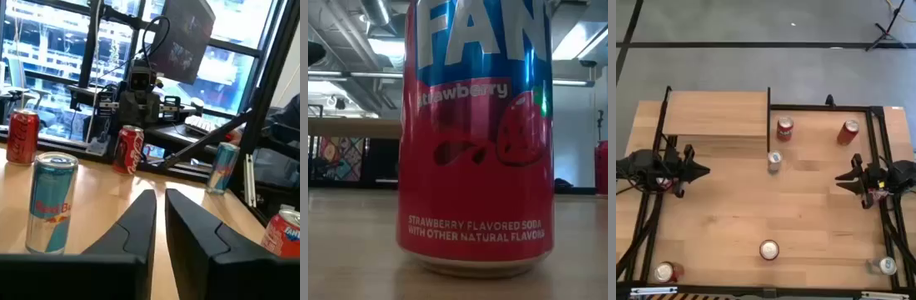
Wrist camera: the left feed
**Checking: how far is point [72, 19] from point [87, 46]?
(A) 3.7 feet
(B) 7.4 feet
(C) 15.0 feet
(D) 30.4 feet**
B

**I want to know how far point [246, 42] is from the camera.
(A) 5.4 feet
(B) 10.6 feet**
B

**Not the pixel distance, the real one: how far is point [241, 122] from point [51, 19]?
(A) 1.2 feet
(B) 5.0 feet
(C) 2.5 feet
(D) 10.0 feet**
D

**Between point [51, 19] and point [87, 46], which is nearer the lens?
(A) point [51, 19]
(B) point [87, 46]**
B

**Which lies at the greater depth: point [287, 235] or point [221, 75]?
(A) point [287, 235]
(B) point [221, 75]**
B

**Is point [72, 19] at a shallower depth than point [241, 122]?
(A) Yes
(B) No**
B

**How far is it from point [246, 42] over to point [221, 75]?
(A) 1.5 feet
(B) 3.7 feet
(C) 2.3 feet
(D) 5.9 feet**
A

